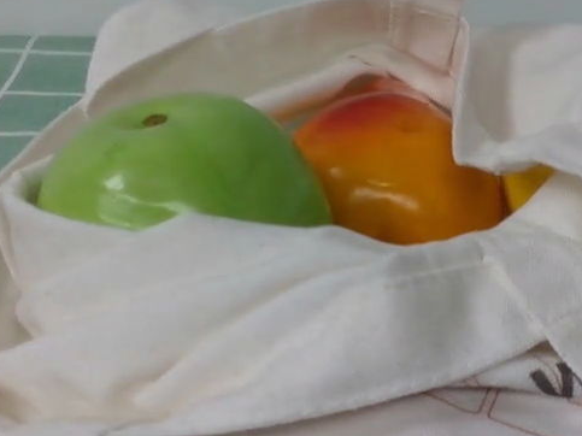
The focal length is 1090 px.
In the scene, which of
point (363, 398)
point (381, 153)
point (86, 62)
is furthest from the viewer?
point (86, 62)

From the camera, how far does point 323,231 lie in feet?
0.844

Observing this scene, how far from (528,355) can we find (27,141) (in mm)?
318

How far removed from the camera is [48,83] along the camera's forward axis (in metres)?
0.547

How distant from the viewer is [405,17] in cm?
36.6

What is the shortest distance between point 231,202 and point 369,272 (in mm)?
49

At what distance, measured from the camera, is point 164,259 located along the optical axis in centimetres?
26.1

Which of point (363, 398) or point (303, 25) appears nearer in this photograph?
point (363, 398)

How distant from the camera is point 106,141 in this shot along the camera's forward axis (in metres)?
0.290

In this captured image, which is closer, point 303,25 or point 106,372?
point 106,372

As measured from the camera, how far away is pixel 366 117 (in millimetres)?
331

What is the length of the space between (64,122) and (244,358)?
134 millimetres

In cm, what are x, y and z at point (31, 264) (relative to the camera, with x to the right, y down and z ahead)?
(-6.3, 1.2, 27.9)

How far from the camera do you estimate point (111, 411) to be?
0.855 feet

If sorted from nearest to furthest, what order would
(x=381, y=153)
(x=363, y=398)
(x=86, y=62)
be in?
(x=363, y=398), (x=381, y=153), (x=86, y=62)

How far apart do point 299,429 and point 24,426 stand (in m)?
0.062

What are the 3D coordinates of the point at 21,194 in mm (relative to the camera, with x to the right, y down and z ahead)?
(-70, -6, 296)

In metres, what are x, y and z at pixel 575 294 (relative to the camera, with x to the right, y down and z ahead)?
(0.066, 0.018, 0.247)

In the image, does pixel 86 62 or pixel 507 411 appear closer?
pixel 507 411

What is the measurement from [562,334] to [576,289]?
1.4 centimetres

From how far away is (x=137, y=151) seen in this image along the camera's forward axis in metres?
0.283

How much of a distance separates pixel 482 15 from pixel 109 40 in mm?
243

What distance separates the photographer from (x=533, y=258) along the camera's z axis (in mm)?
254
